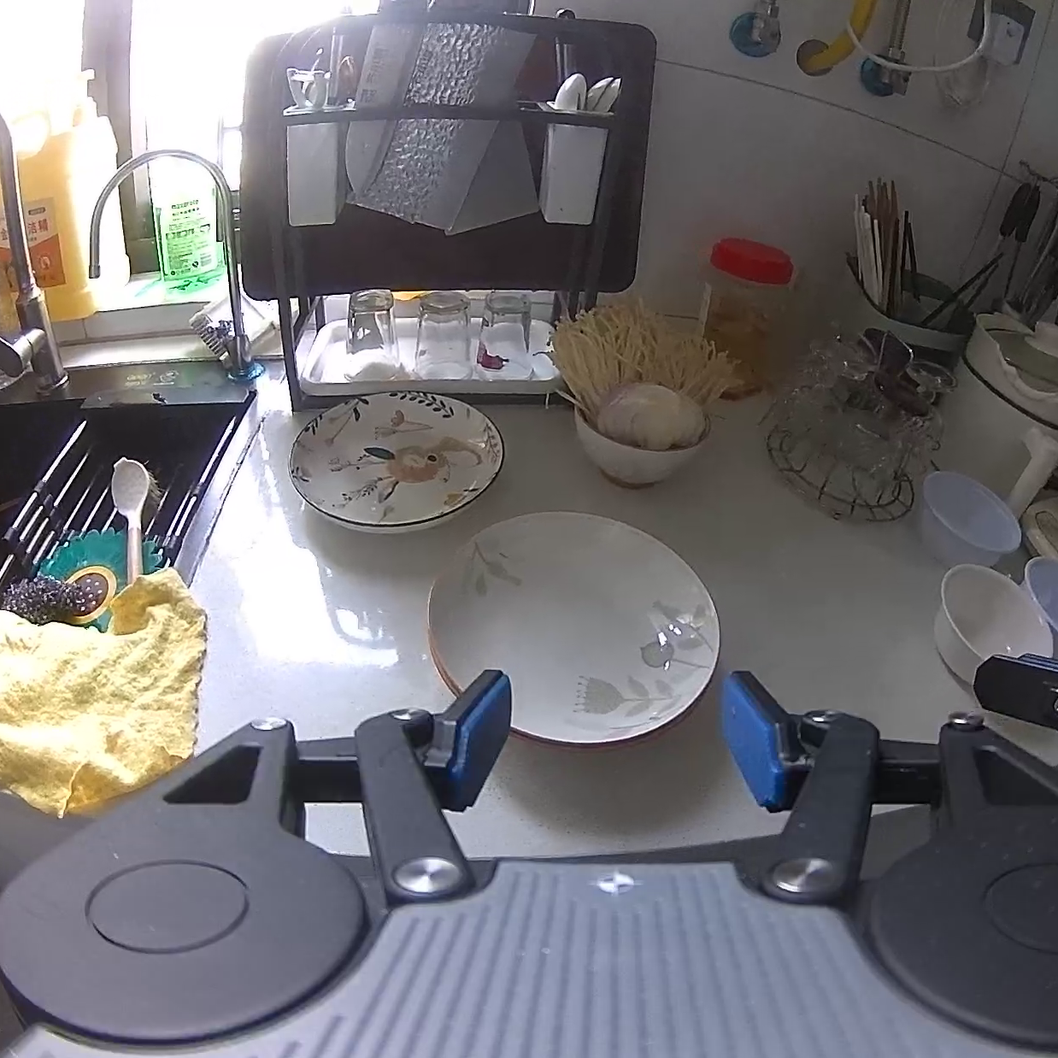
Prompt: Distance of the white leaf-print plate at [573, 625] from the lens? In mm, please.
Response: 431 mm, roughly.

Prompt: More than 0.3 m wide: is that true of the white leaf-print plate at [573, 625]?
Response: no

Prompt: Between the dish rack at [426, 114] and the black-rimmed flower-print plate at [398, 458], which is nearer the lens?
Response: The dish rack sits closer.

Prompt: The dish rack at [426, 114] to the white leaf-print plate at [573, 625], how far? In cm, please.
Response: Straight line: 41.0 cm.

